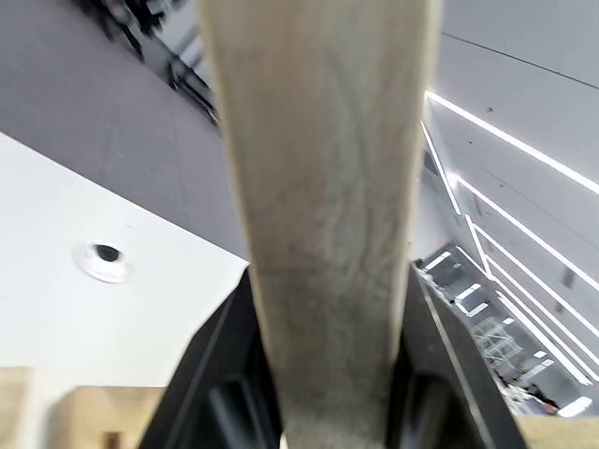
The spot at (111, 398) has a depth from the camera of 25 cm.
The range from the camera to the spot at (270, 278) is 5 cm.
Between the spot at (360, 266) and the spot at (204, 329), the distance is 4 cm.
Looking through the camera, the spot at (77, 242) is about 34 cm away.
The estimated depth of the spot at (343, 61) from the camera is 4 cm.
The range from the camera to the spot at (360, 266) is 5 cm.
